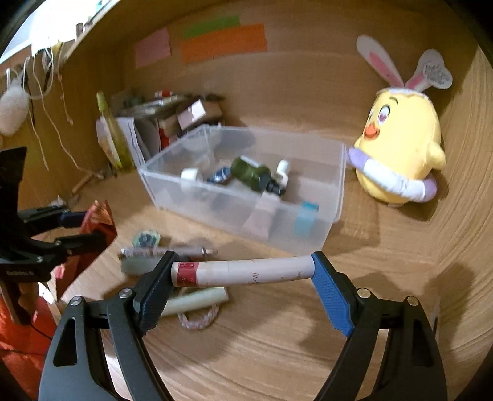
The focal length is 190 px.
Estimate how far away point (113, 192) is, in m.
0.359
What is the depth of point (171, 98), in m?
0.375
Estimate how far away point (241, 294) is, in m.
0.180
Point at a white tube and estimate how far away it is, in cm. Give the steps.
Pixel: (243, 271)
Endpoints: (242, 260), (243, 285)
Size in the image = sqrt((243 - 242)**2 + (285 - 260)**2) = 25 px
Physical size ~ 1.4 cm
Depth = focal length * physical size / size in the image = 190 * 1.4 / 25 = 10.6 cm
